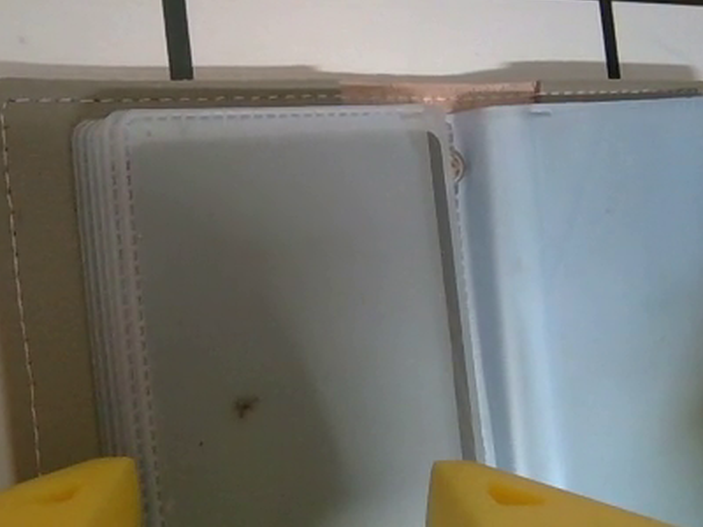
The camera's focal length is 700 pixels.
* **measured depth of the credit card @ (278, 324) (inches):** 4.1
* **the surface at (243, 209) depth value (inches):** 4.0
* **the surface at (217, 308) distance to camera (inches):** 3.9
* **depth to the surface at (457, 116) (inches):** 5.1
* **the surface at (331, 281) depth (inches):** 4.3
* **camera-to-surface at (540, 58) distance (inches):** 5.8
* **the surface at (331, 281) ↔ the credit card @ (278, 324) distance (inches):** 0.4
